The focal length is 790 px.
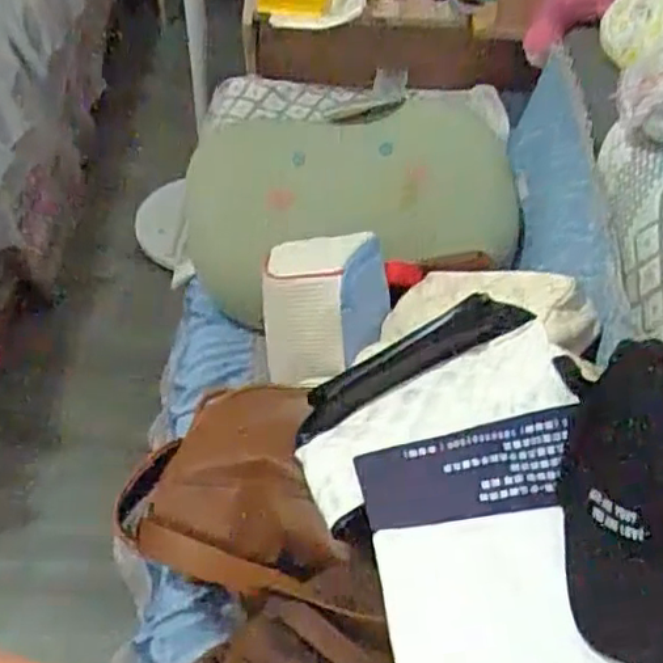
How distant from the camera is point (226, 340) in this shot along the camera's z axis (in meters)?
1.191

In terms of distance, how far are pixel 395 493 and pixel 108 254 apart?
1209mm

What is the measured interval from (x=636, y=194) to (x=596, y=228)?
8.9cm

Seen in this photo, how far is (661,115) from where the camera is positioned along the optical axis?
89.9cm

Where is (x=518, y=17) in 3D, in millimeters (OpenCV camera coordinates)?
(302, -506, 1276)

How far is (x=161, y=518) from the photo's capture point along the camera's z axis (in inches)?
32.06

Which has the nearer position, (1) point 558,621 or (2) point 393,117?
(1) point 558,621

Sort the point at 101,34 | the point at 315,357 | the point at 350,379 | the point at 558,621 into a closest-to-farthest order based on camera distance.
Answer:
the point at 558,621, the point at 350,379, the point at 315,357, the point at 101,34

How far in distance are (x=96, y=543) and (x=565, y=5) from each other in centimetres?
115.1

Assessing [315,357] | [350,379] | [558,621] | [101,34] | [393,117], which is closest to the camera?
[558,621]

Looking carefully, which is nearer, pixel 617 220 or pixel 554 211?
pixel 617 220

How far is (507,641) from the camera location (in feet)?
1.855

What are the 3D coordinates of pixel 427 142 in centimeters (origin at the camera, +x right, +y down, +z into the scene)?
(15.1, -29.6, 123.5)

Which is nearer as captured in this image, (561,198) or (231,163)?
(561,198)

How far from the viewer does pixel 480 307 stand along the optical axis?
78.4cm

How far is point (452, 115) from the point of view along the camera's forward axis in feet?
4.041

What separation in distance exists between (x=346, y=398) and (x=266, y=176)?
589 millimetres

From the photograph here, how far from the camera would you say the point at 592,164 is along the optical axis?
41.98 inches

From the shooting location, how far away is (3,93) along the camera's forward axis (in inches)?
54.38

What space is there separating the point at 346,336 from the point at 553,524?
1.527 ft

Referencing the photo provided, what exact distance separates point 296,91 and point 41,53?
0.614 metres

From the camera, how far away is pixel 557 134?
4.003ft

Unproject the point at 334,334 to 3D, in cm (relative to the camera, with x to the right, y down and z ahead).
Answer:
(0.5, 0.5, 104.9)
